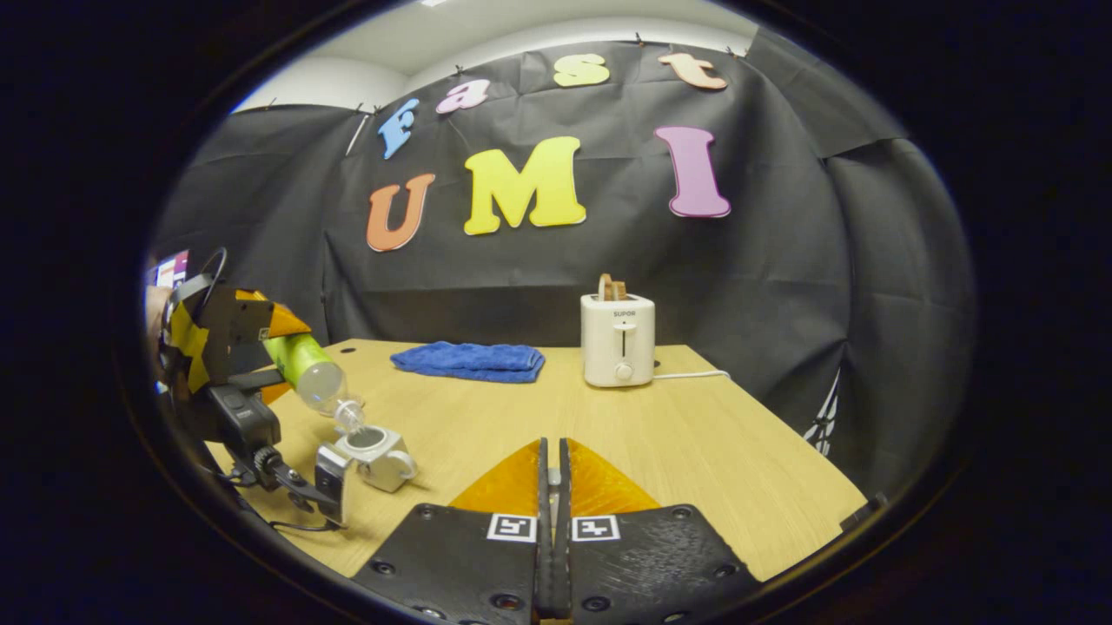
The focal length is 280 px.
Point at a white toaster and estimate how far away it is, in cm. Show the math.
Position in the image: (615, 322)
Edge pixels: (581, 340), (654, 340)
Size in the image = 654 - 581 = 73 px
Physical size ≈ 12.8 cm
Depth = focal length · physical size / size in the image = 280 · 12.8 / 73 = 49.1 cm
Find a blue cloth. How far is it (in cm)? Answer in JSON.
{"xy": [492, 363], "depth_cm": 56.1}
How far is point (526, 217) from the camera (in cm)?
71.1
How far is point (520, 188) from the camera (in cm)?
70.0
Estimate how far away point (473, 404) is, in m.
0.422
